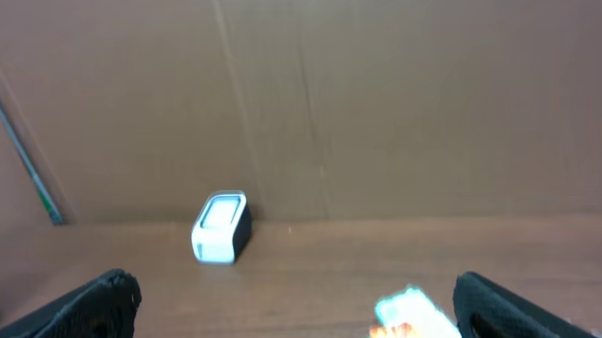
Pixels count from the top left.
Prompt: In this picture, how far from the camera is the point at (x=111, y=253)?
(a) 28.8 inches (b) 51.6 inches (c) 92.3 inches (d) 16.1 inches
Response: a

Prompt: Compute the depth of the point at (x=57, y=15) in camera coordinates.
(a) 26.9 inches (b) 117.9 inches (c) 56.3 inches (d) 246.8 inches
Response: a

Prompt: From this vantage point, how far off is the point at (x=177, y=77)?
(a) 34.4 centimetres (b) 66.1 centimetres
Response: b

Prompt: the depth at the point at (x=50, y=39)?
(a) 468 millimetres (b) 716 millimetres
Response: b

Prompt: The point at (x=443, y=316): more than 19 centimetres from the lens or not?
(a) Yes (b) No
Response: a

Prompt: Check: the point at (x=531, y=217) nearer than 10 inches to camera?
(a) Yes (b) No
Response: b

